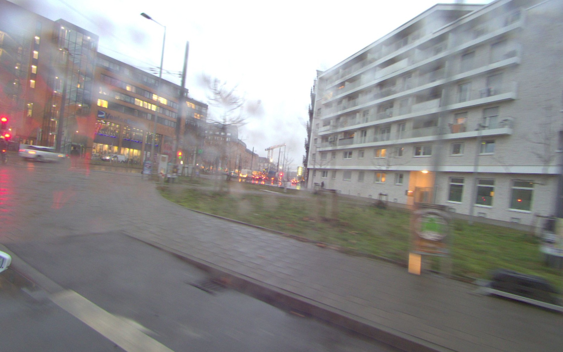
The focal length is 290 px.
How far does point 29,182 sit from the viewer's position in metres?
11.2

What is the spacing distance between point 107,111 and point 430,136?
80.4m

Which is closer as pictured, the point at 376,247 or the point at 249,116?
the point at 376,247

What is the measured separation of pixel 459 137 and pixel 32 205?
30.3 m

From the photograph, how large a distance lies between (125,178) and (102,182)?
181 inches

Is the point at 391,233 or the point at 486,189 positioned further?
the point at 486,189

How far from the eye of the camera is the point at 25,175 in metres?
13.4

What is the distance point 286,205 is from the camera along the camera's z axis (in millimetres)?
14196

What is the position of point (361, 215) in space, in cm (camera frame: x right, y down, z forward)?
(372, 146, 1371)

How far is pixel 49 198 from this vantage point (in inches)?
325

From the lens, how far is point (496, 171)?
24.0m

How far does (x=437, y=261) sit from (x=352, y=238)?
198cm

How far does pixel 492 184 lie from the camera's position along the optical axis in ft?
89.9

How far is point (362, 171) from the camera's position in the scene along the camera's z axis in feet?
136

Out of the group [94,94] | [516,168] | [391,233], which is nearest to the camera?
[391,233]

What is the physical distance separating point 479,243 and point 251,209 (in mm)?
7937

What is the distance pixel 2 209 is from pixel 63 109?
112 feet

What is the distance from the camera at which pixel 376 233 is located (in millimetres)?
9237

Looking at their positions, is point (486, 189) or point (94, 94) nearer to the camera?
point (486, 189)

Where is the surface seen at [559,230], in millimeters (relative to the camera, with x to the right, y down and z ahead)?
(6650, 1079, 6946)

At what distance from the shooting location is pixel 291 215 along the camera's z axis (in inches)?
421

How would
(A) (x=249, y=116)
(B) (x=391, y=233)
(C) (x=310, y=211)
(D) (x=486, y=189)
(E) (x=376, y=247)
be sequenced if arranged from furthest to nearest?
(D) (x=486, y=189), (A) (x=249, y=116), (C) (x=310, y=211), (B) (x=391, y=233), (E) (x=376, y=247)

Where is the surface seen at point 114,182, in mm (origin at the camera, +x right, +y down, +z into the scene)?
(-8708, -74, 14950)
